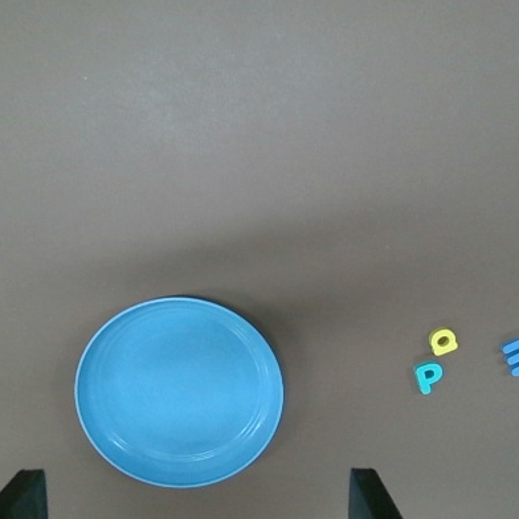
- What advance is still needed to bring the fingertips level with the blue plate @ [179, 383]? Measure in inches. Just the number.
= 13
- If the jaws kept going straight ahead, would they pass within 2 inches of the blue plate? (Y/N)
= N
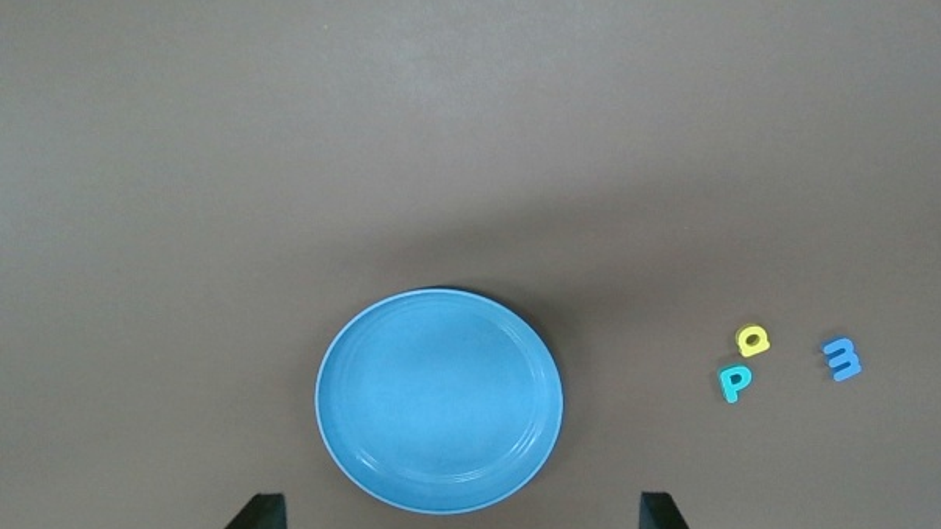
- What advance is still needed to bring the fingertips level with the blue plate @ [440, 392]? Measure in inches. Just the number.
= 13
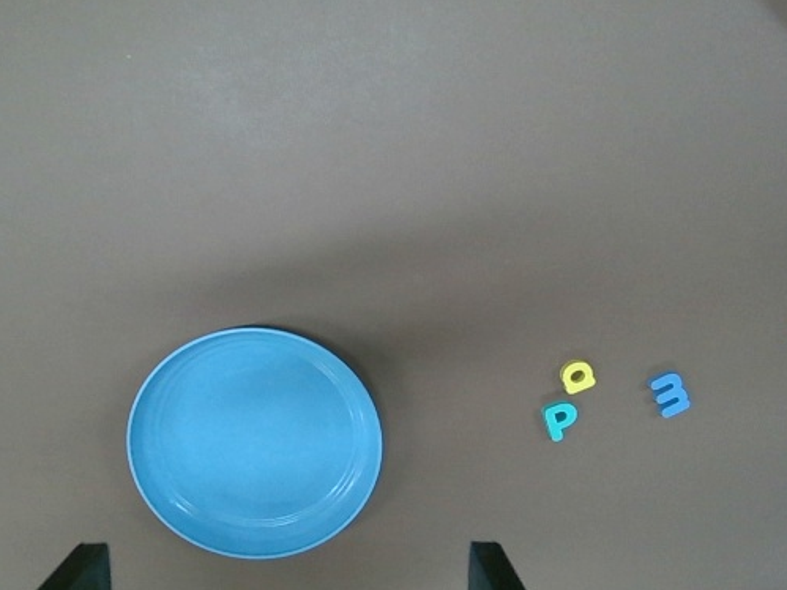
- What advance is still needed to bring the fingertips level with the blue plate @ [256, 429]? Measure in inches. Just the number.
= 13
